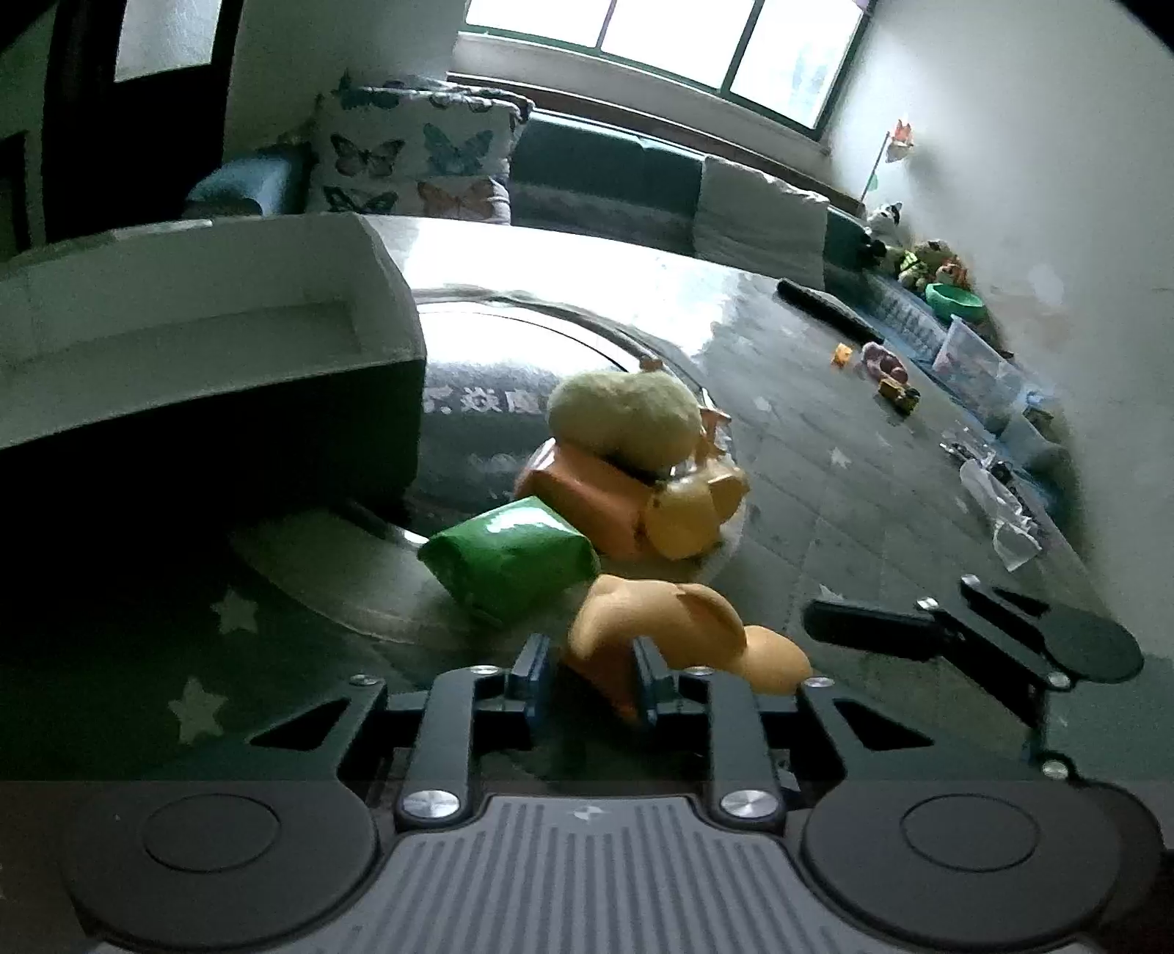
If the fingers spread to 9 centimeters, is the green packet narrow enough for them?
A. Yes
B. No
A
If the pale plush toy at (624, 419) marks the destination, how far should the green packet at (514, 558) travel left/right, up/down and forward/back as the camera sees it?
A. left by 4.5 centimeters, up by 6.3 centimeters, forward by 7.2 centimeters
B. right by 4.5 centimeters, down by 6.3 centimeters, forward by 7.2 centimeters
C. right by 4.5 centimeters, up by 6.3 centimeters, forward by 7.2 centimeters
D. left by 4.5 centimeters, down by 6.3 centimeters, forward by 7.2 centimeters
C
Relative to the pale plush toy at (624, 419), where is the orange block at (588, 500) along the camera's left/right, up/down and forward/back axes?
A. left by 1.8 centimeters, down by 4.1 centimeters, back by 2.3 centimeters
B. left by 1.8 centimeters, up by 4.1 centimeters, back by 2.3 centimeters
A
